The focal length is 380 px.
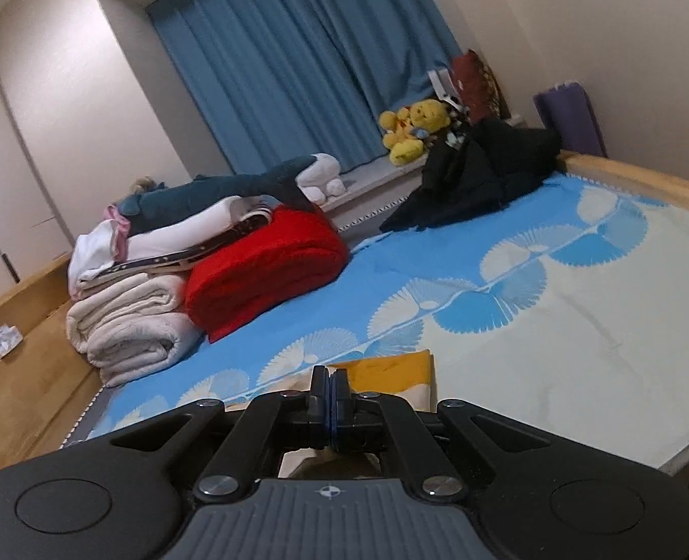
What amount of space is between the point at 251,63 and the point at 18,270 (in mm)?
1800

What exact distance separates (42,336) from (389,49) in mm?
2468

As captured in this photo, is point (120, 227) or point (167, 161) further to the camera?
point (167, 161)

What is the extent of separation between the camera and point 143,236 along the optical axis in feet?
4.482

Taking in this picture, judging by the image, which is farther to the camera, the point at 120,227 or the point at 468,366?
the point at 120,227

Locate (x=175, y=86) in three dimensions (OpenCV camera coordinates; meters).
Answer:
(-1.003, -1.166, 1.909)

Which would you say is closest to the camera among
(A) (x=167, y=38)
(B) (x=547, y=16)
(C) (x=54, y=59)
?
(B) (x=547, y=16)

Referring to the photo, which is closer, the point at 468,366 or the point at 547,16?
the point at 468,366

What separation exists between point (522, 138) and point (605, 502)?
124.6 cm

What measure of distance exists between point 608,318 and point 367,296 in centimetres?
65.2

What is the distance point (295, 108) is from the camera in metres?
2.194

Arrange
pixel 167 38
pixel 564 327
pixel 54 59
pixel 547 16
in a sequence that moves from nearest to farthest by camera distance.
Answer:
pixel 564 327
pixel 547 16
pixel 54 59
pixel 167 38

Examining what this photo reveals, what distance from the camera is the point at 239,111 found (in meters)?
2.189

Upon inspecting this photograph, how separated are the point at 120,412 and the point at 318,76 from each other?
2101 millimetres

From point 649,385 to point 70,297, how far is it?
2.066 metres

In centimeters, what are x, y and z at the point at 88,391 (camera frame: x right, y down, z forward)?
(-112.1, 48.5, 134.2)

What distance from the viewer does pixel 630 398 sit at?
37.7 cm

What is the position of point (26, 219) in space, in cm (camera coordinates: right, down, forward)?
(-162.2, -31.8, 142.6)

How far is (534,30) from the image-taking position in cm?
130.6

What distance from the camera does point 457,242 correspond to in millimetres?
1069

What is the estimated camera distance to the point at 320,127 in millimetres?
2248

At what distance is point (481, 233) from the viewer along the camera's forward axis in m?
1.038

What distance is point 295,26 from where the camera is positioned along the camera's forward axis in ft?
6.543
